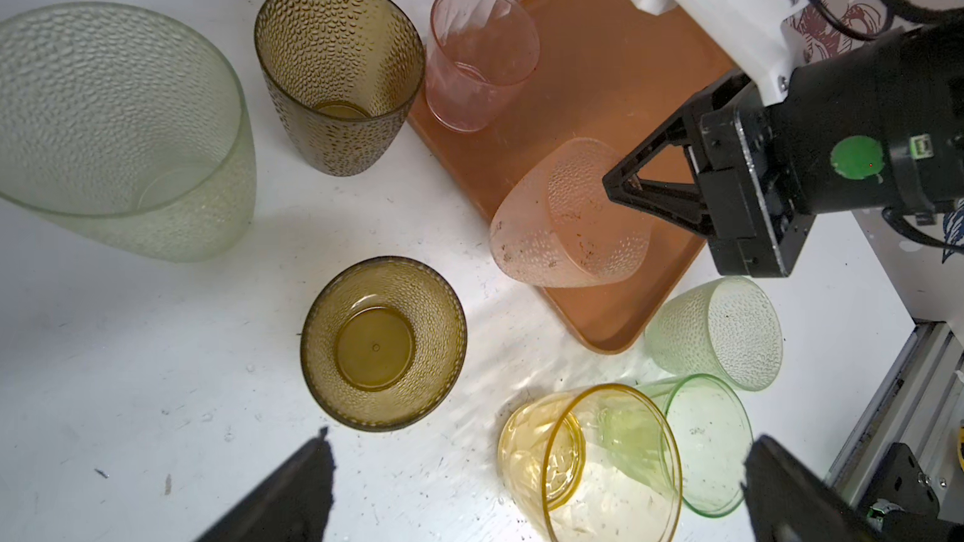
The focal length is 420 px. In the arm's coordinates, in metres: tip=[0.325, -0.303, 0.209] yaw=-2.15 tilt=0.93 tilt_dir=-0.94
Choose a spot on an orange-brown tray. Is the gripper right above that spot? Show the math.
Orange-brown tray: at (626, 63)
Where the gripper would land: (398, 421)
Gap right in the picture ≈ 0.187 m
Gap up in the picture ≈ 0.306 m
Picture right, in the arm's axes = (cos(yaw), sin(yaw)) = (cos(-2.15), sin(-2.15)) = (-0.547, -0.837)
Picture up, in the arm's axes = (-sin(yaw), cos(yaw)) = (0.837, -0.547)
Move = gap right × picture right + gap up × picture up = 0.187 × (-0.547, -0.837) + 0.306 × (0.837, -0.547) = (0.154, -0.324) m
Target = tip + move = (0.325, -0.303) + (0.154, -0.324) = (0.479, -0.627) m
Distance to move = √(0.154² + (-0.324)²) = 0.359 m
Lined up (within 0.02 m)? 0.359 ≥ 0.02, so no
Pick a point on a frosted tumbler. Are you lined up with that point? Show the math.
Frosted tumbler: at (484, 89)
Where the gripper would land: (398, 421)
Gap right in the picture ≈ 0.020 m
Gap up in the picture ≈ 0.180 m
Picture right, in the arm's axes = (cos(yaw), sin(yaw)) = (cos(-2.15), sin(-2.15)) = (-0.547, -0.837)
Picture up, in the arm's axes = (-sin(yaw), cos(yaw)) = (0.837, -0.547)
Move = gap right × picture right + gap up × picture up = 0.020 × (-0.547, -0.837) + 0.180 × (0.837, -0.547) = (0.140, -0.115) m
Target = tip + move = (0.325, -0.303) + (0.140, -0.115) = (0.465, -0.418) m
Distance to move = √(0.140² + (-0.115)²) = 0.181 m
Lined up (within 0.02 m)? 0.181 ≥ 0.02, so no
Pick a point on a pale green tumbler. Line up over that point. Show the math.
Pale green tumbler: at (714, 330)
Where the gripper would land: (398, 421)
Gap right in the picture ≈ 0.185 m
Gap up in the picture ≈ 0.049 m
Picture right, in the arm's axes = (cos(yaw), sin(yaw)) = (cos(-2.15), sin(-2.15)) = (-0.547, -0.837)
Picture up, in the arm's axes = (-sin(yaw), cos(yaw)) = (0.837, -0.547)
Move = gap right × picture right + gap up × picture up = 0.185 × (-0.547, -0.837) + 0.049 × (0.837, -0.547) = (-0.060, -0.182) m
Target = tip + move = (0.325, -0.303) + (-0.060, -0.182) = (0.265, -0.485) m
Distance to move = √((-0.060)² + (-0.182)²) = 0.192 m
Lined up already (within 0.02 m)? 0.192 ≥ 0.02, so no
